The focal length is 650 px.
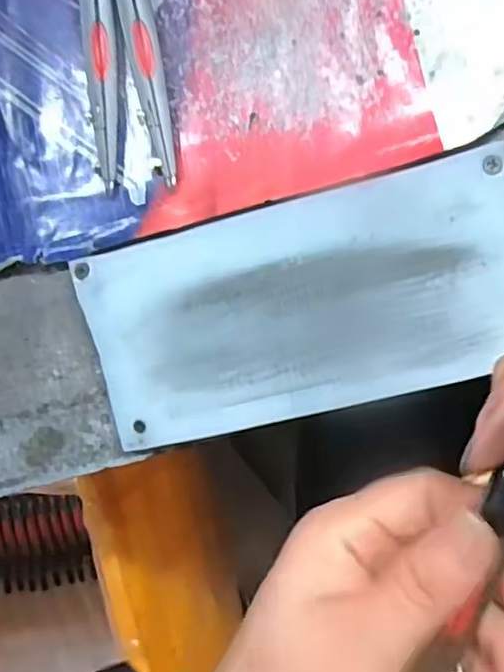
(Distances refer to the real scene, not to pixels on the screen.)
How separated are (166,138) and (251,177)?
0.044 m

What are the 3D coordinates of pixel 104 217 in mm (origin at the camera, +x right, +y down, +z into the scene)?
(-69, -55, 306)

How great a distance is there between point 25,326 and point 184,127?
0.400 feet

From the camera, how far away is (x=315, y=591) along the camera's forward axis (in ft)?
0.661

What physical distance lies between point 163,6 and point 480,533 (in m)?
0.262

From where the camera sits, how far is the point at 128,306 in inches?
11.84

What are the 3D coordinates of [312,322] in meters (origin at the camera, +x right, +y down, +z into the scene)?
(0.027, -0.006, 0.283)

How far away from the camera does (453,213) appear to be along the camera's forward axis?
0.269 metres

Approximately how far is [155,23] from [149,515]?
1.371 feet

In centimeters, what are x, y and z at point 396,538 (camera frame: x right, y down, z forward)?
(4.8, 6.7, 21.2)

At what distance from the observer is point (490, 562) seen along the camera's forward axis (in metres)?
0.186

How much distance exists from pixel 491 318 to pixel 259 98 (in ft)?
0.466

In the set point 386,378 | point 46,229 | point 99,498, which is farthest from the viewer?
point 99,498

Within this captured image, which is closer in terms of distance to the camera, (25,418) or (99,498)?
(25,418)

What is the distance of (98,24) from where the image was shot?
0.300 meters

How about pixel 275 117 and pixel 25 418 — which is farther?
pixel 25 418

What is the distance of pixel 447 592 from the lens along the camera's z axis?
188 mm

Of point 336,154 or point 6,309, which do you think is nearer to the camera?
point 336,154

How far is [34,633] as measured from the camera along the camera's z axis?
2.425 feet

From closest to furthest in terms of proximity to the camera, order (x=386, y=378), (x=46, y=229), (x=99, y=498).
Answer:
(x=386, y=378)
(x=46, y=229)
(x=99, y=498)

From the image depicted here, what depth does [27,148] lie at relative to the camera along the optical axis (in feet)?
1.040

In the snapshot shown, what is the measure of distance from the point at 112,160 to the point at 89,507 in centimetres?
26.7

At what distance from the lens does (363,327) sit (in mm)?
278
